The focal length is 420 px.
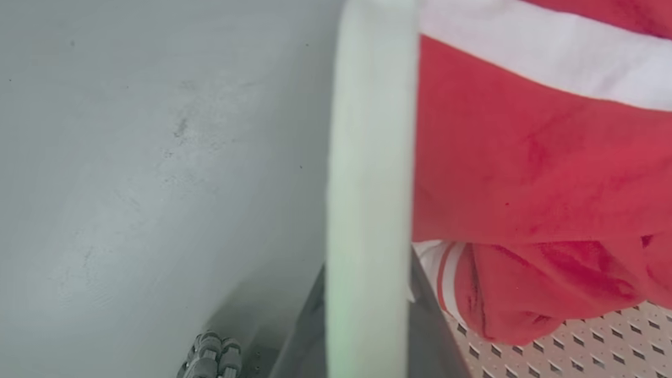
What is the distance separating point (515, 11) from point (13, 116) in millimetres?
449

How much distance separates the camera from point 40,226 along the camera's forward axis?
1.437 feet

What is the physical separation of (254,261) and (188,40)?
0.752 feet

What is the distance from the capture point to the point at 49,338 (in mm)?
464

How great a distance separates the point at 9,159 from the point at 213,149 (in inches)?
7.55

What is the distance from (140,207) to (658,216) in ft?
1.438

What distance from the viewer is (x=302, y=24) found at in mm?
415

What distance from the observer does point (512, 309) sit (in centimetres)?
21.4

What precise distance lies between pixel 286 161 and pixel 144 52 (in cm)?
16.2

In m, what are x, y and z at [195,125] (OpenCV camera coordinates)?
(-0.136, -0.061, 0.426)

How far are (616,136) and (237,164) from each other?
34.6cm

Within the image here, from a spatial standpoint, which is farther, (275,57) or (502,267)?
(275,57)

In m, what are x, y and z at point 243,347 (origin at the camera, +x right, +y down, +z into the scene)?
(-0.109, 0.185, 0.482)

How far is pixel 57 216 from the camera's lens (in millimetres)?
437

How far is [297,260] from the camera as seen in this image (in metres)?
0.464

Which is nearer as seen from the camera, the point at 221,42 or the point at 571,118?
the point at 571,118

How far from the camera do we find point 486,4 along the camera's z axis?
181mm

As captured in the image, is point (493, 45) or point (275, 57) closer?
point (493, 45)

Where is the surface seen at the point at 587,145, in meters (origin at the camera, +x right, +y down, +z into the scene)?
(0.116, -0.021, 0.180)

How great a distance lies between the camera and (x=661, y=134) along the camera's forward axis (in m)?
0.176

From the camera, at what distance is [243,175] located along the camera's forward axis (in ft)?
1.448
